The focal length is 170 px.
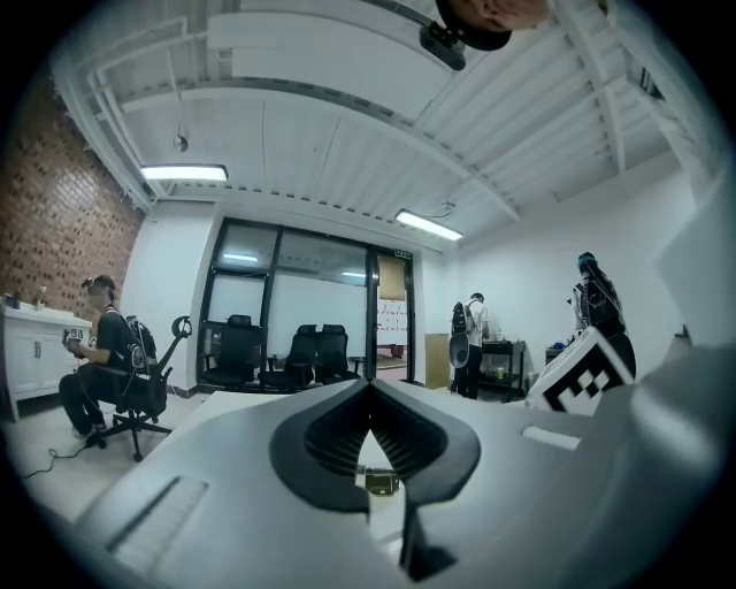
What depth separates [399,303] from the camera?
10.478ft

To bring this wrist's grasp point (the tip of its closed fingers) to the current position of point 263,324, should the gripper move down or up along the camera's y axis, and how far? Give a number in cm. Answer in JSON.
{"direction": "down", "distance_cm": 39.6}

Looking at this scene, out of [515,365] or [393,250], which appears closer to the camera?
[515,365]

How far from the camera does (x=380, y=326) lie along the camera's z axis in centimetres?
294.1

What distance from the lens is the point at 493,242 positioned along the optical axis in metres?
2.566

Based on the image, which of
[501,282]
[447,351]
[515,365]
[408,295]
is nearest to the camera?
[515,365]

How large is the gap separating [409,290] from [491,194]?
2123 millimetres

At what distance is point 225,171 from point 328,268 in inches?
75.68

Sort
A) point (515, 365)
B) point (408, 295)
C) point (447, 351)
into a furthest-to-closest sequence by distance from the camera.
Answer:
point (408, 295), point (447, 351), point (515, 365)

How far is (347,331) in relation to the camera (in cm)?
271.7

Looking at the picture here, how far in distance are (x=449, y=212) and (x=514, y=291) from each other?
1610 millimetres

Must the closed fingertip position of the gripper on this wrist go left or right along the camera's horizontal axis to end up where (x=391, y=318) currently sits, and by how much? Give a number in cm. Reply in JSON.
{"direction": "right", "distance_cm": 42.7}

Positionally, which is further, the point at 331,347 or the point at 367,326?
the point at 367,326

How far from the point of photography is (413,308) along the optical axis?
127.65 inches

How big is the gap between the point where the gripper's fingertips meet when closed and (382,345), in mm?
2924

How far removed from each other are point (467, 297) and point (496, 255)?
2.947ft

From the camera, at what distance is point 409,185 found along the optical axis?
205.9 centimetres

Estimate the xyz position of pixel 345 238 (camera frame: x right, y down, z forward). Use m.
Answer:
(-0.390, -0.971, 3.022)

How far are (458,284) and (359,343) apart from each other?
2161 millimetres

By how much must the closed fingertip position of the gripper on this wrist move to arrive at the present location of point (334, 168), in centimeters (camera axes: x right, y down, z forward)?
(-41.0, -156.0, 171.1)

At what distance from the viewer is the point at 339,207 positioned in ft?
8.410

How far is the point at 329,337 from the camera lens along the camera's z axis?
7.669 ft

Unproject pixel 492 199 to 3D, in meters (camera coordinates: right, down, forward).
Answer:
(1.656, -1.231, 1.833)

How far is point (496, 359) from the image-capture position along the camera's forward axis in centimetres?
217.0

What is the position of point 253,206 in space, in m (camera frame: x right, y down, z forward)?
(-1.641, -1.246, 2.091)

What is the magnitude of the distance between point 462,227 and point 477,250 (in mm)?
517
